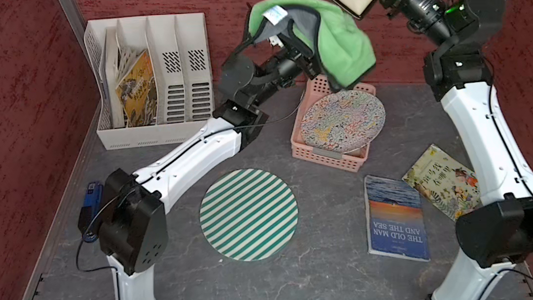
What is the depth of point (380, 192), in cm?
96.6
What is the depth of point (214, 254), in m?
0.866
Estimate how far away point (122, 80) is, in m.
0.917
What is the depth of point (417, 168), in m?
1.017
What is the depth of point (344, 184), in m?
0.993
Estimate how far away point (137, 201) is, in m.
0.527
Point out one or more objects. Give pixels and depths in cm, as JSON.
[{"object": "green white striped round plate", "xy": [247, 214], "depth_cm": 92.8}, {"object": "white file organiser", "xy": [138, 68], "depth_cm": 97.7}, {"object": "blue old man sea book", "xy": [395, 207], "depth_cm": 93.4}, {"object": "colourful speckled round plate", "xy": [339, 121], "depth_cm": 107.4}, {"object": "yellow illustrated book", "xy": [138, 90], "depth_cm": 100.4}, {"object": "white booklet in organiser", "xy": [110, 61], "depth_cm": 95.2}]
